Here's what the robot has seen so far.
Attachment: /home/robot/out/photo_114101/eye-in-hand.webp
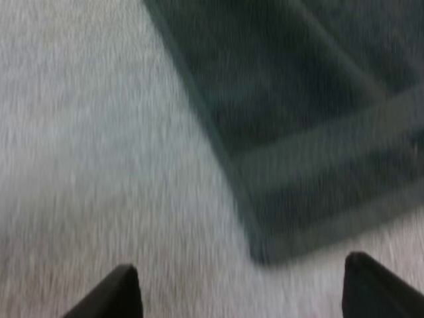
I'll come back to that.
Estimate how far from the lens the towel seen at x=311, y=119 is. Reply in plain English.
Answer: 25.5cm, roughly.
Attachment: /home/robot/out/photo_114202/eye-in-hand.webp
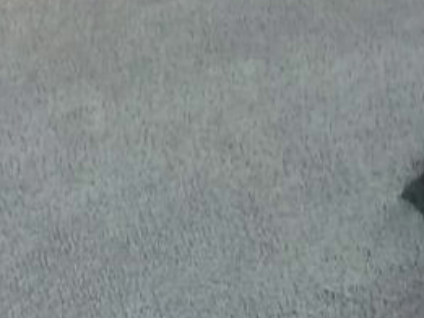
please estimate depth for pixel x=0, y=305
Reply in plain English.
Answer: Estimated at 38.0cm.
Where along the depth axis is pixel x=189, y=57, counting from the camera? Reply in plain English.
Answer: Roughly 45.6cm from the viewpoint.
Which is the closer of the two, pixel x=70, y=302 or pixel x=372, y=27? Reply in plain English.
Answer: That's pixel x=70, y=302.
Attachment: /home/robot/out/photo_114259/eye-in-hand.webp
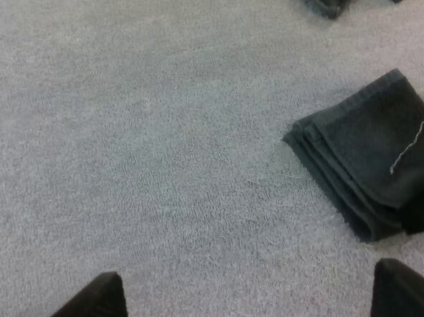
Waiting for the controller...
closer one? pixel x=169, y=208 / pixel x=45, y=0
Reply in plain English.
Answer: The closer one is pixel x=169, y=208.
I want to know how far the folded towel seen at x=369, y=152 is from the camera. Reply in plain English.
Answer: Maybe 38.0cm.
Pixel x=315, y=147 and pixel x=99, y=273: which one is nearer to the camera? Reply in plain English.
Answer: Closer: pixel x=99, y=273
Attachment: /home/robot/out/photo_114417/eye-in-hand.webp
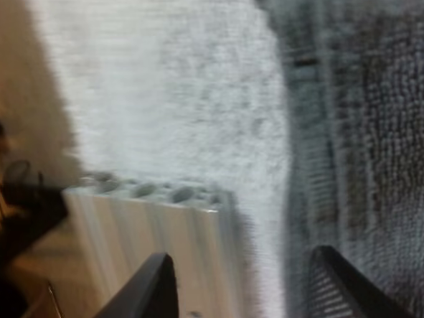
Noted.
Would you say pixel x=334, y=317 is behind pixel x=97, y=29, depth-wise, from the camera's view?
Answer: No
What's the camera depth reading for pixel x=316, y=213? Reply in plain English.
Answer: Around 14.4cm.
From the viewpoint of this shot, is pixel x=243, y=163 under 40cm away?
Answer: Yes
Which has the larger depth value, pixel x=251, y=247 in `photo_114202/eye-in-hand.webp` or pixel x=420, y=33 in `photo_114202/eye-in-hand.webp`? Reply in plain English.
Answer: My answer is pixel x=420, y=33 in `photo_114202/eye-in-hand.webp`.
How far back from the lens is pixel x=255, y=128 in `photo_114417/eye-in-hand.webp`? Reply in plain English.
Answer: Looks like 14.3cm.
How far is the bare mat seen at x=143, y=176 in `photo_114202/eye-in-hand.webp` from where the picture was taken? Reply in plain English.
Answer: I'd estimate 41.7cm.
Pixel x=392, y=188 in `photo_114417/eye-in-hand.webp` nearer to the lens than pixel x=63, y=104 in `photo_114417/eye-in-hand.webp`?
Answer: Yes
